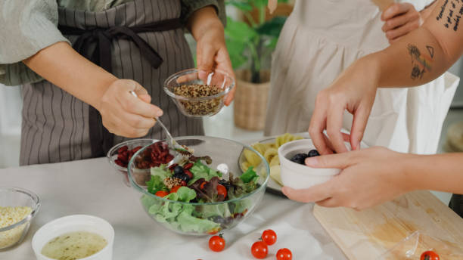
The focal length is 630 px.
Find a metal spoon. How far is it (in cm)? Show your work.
Location: (168, 134)
Edges: (131, 91), (185, 154)
Span in the image = sqrt((185 - 131)^2 + (154 - 91)^2) = 83 px
Actual span: about 14.9 cm
Distance = focal length * actual span / span in the image = 630 * 14.9 / 83 = 113.1 cm
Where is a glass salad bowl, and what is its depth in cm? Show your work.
Location: (200, 186)
Edges: (135, 189), (267, 181)
Span in the image = sqrt((267 - 135)^2 + (189 - 181)^2) = 132 px
Actual span: about 21.0 cm
Distance = focal length * actual span / span in the image = 630 * 21.0 / 132 = 100.2 cm
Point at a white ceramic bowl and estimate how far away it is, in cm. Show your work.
Location: (299, 170)
Edges: (278, 150), (324, 181)
Span in the image = sqrt((324 - 278)^2 + (181 - 150)^2) = 55 px
Actual span: about 8.6 cm
Distance = focal length * actual span / span in the image = 630 * 8.6 / 55 = 98.5 cm
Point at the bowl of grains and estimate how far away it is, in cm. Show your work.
Location: (199, 91)
Edges: (164, 91), (232, 88)
Span in the image = sqrt((232 - 164)^2 + (91 - 88)^2) = 68 px
Actual span: about 12.9 cm
Distance = focal length * actual span / span in the image = 630 * 12.9 / 68 = 119.5 cm
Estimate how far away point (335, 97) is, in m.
1.023
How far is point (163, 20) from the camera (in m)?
1.285
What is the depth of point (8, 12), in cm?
106.1
